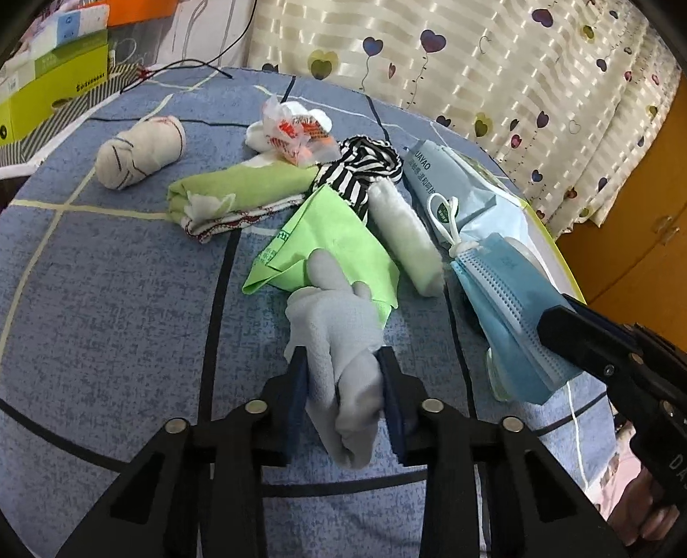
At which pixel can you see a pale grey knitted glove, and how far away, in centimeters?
(337, 343), 10.7 centimeters

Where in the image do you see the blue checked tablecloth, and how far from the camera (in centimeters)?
[113,308], 11.1 centimeters

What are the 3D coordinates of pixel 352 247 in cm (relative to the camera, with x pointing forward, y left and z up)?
(16.7, -0.5, 1.9)

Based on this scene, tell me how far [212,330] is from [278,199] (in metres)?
0.099

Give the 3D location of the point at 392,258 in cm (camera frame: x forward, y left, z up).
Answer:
(20.0, -3.6, 1.5)

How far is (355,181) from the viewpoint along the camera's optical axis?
21.4cm

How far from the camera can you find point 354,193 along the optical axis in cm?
19.6

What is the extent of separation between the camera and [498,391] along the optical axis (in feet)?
0.542

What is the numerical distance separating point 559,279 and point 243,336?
0.421 meters

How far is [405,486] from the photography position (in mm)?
113

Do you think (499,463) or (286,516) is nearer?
(499,463)

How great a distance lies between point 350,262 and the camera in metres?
0.162

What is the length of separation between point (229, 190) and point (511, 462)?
0.178 m

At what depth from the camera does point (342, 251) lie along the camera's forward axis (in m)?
0.164

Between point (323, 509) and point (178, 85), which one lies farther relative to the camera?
point (178, 85)

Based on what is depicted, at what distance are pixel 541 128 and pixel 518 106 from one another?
0.711 ft

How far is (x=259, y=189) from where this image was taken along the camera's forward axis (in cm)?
16.0

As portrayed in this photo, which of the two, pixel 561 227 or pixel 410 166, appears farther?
pixel 561 227

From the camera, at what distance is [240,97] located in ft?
1.004

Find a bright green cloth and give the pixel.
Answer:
(329, 241)
